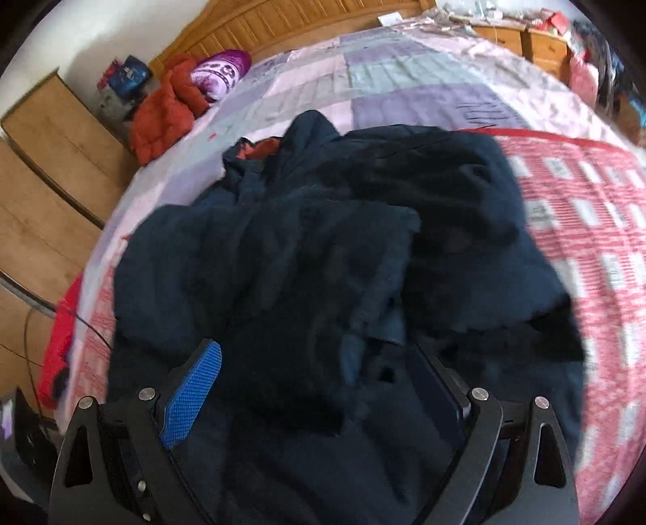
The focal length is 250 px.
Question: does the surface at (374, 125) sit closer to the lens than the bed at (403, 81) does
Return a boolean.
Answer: true

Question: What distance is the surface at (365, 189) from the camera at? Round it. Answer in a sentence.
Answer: The surface at (365, 189) sits about 21 cm away.

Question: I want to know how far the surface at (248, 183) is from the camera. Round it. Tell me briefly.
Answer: Estimated at 35 cm.

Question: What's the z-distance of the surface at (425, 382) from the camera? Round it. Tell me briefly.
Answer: Approximately 8 cm.

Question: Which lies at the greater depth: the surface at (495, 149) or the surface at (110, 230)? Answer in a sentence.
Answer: I'd go with the surface at (110, 230).

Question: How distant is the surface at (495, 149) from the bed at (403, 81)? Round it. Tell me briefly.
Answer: Straight line: 43 cm.

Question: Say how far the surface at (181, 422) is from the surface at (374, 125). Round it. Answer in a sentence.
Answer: The distance is about 45 cm.

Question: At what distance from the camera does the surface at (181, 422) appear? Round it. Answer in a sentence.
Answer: It's roughly 6 cm from the lens.

